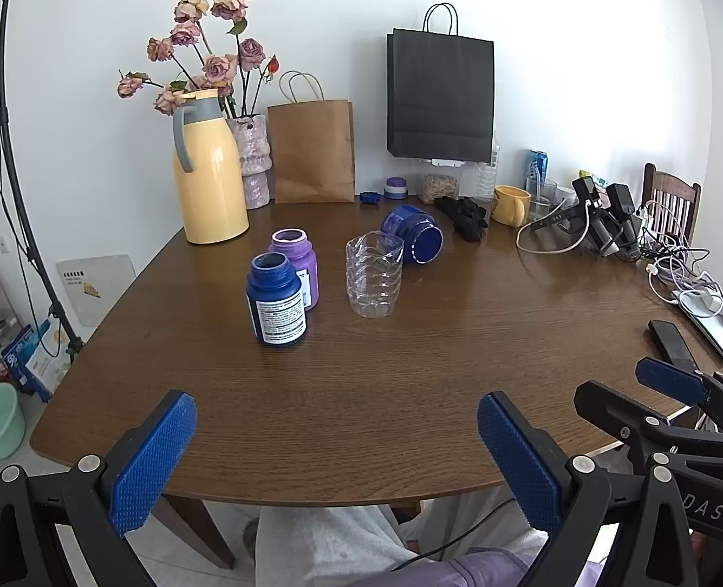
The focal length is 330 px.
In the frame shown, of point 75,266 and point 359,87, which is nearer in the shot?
point 359,87

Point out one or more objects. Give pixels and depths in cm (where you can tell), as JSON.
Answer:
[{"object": "purple bottle", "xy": [301, 265]}, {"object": "brown table", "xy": [392, 385], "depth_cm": 33.2}, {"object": "clear ribbed plastic cup", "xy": [375, 281]}, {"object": "yellow thermos", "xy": [208, 169], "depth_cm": 54.1}, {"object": "dark blue cup", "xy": [414, 235], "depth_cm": 49.7}, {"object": "dark blue bottle", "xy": [276, 307], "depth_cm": 34.1}]

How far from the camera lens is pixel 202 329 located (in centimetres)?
39.8

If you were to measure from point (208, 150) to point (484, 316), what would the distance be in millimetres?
541

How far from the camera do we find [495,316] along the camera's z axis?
434 mm

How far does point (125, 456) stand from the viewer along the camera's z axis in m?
0.06

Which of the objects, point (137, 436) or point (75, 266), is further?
point (75, 266)

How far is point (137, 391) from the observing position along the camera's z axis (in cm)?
29.9

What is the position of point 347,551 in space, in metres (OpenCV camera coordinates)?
(-0.008, 0.273, 0.276)

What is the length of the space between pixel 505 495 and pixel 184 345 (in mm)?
452

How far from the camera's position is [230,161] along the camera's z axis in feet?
1.89

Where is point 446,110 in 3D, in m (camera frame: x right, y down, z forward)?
(0.207, -0.428, 0.683)

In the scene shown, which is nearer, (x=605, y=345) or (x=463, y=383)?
(x=463, y=383)

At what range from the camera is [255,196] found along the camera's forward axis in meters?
0.78

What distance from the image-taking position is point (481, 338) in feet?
1.29

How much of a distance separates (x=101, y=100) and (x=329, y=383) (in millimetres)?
1047

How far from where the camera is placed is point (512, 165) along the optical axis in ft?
2.83

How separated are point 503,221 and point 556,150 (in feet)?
1.31
